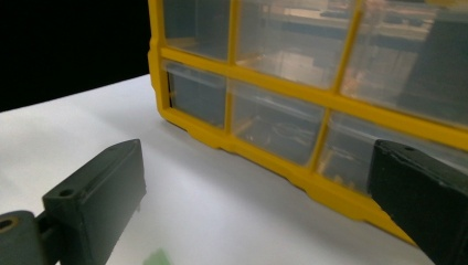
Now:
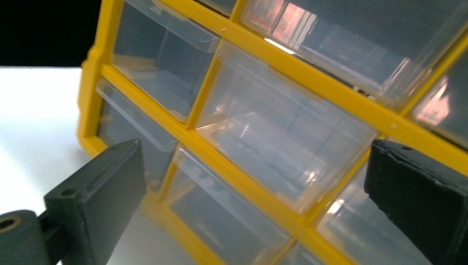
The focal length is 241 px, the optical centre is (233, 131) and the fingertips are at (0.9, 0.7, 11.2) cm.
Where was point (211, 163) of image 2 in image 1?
[253, 80]
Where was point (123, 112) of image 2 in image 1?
[183, 75]
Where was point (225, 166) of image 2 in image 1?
[264, 78]
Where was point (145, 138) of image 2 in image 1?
[203, 85]
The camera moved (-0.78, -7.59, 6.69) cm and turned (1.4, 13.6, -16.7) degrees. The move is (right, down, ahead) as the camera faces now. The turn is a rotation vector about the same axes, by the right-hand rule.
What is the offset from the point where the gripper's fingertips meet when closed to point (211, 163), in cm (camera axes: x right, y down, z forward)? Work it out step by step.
In image 1: (253, 80)
Lens distortion: small
Corrected for the turn = (253, 80) rotated by (-1.4, -13.6, 16.7) degrees = (209, 86)
Parallax in y = 86 - 163 = -77 px
Pixels from centre = 86 - 131 = -45 px
Depth = (focal length * move down - pixels from centre * move ahead) / parallax = (241 * (-7.59) - (-45) * 6.69) / (-77) = (-1829.19 - (-301.05)) / (-77) = -1528.14 / (-77) = 19.8 cm
Right of the camera = (x - centre x) * depth / focal length = (211 - 233) * 19.8 / 241 = -1.8 cm
Down from the camera = (y - centre y) * depth / focal length = (163 - 131) * 19.8 / 241 = 2.6 cm
From the fingertips = (right, down, depth) - fingertips = (-1.8, 2.6, 19.8) - (0.9, 0.7, 11.2) = (-2.7, 1.9, 8.6) cm
Between the fingers? no
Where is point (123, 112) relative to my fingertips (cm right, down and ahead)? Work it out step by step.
In image 1: (183, 75)
Lens distortion: small
Corrected for the turn = (183, 75) rotated by (-1.4, -13.6, 16.7) degrees = (140, 56)
Parallax in y = 56 - 112 = -56 px
Pixels from centre = 56 - 131 = -75 px
Depth = (focal length * move down - pixels from centre * move ahead) / parallax = (241 * (-7.59) - (-75) * 6.69) / (-56) = (-1829.19 - (-501.75)) / (-56) = -1327.44 / (-56) = 23.7 cm
Right of the camera ≈ -11.0 cm
Down from the camera ≈ -2.0 cm
From the fingertips = (right, down, depth) - fingertips = (-11.0, -2.0, 23.7) - (0.9, 0.7, 11.2) = (-11.9, -2.7, 12.5) cm
Between the fingers? no
